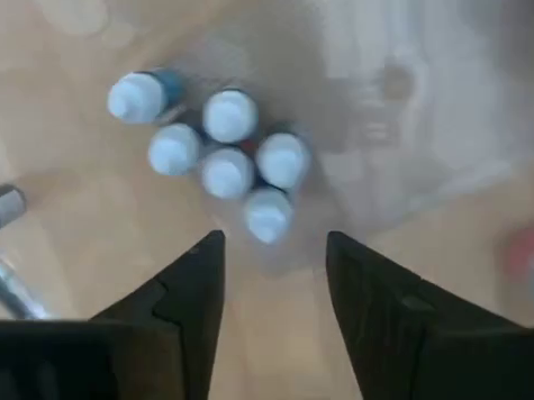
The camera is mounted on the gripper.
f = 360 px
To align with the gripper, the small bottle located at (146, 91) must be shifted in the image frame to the right.
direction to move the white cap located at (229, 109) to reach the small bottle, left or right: left
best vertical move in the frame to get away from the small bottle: down
